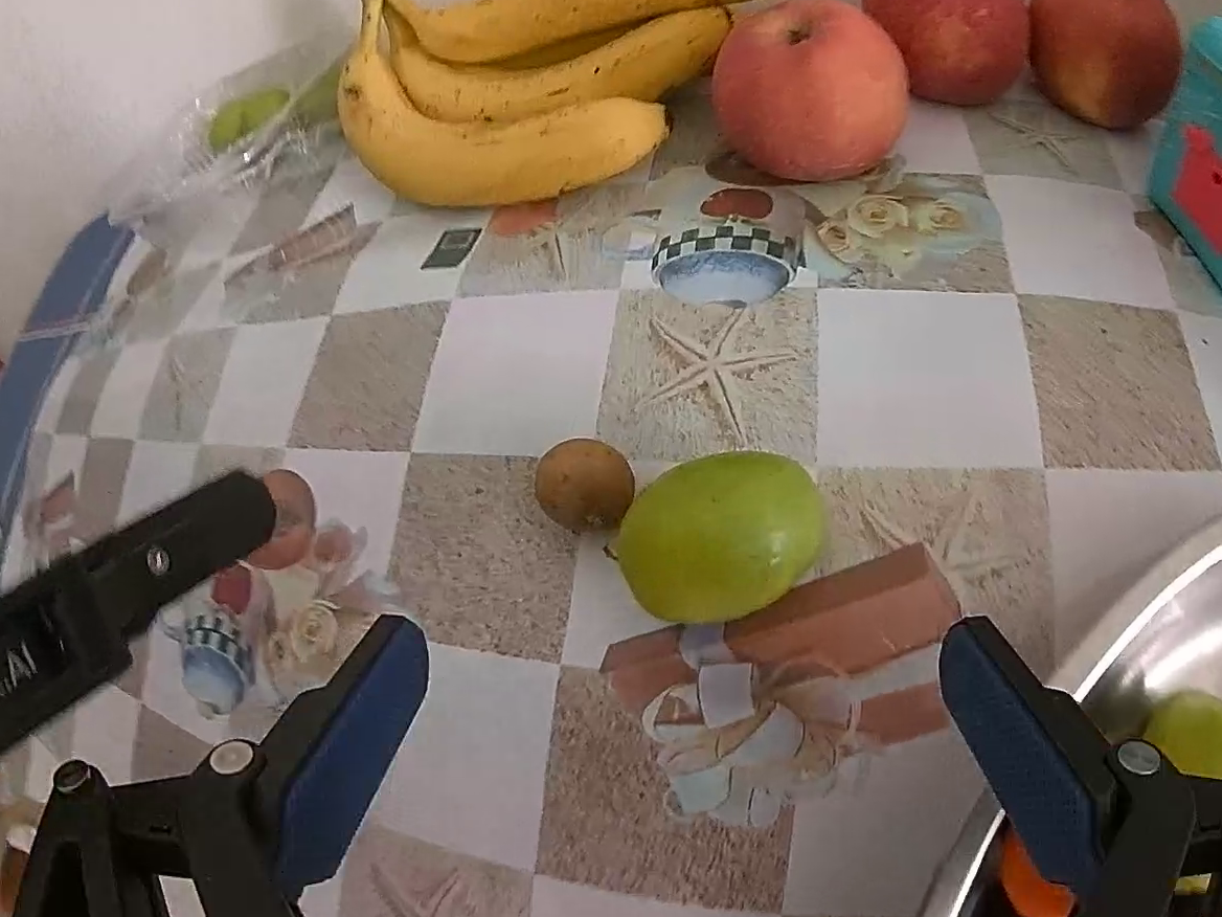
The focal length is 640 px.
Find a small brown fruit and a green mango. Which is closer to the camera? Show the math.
Small brown fruit: pixel (583, 484), depth ≈ 16.2 cm
Green mango: pixel (721, 537), depth ≈ 13.7 cm
Depths: 13.7 < 16.2
Closer to the camera: green mango
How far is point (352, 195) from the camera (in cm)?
29.0
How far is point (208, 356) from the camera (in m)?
0.255
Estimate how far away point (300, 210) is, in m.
0.298
